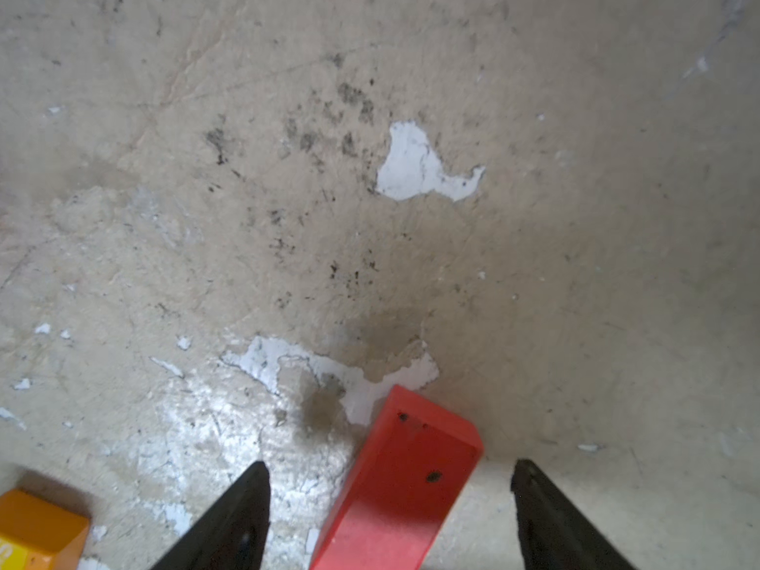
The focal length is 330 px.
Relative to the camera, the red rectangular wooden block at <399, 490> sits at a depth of 10 cm.
